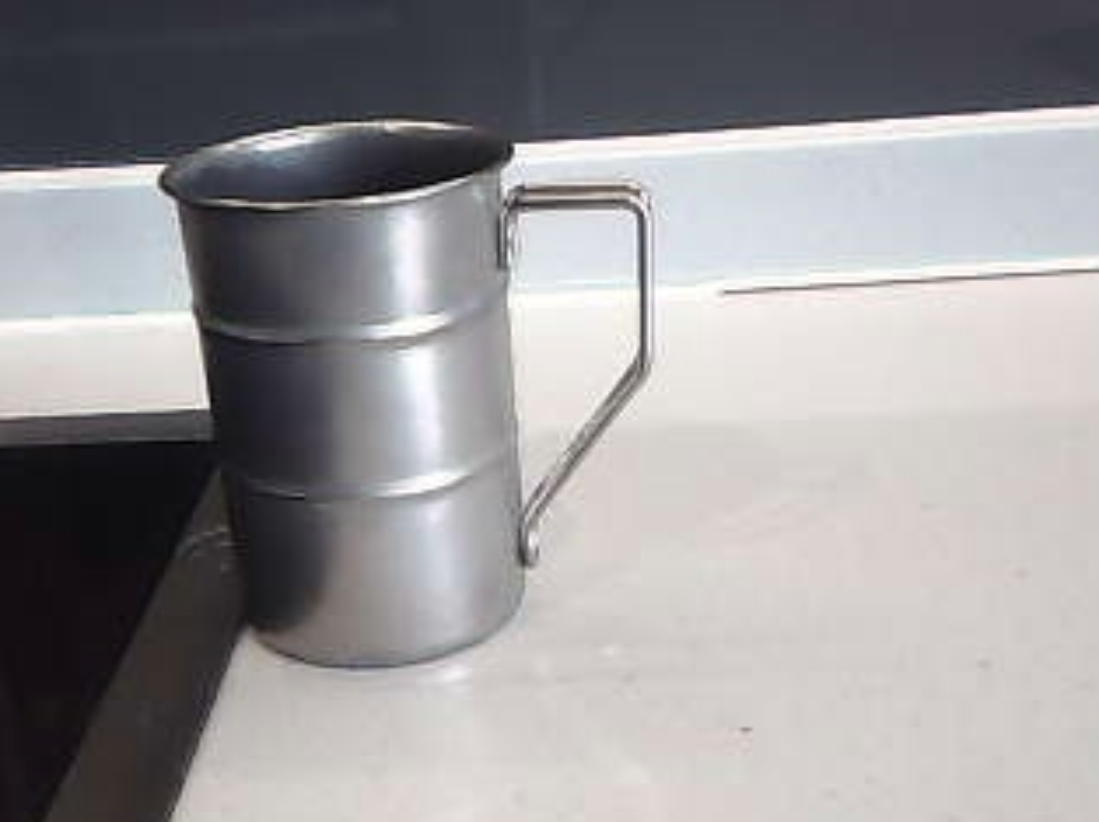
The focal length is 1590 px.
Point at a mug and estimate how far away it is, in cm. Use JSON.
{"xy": [358, 400], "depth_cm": 32.3}
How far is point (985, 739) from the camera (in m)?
0.316
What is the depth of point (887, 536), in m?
0.399
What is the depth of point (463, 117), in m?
0.589
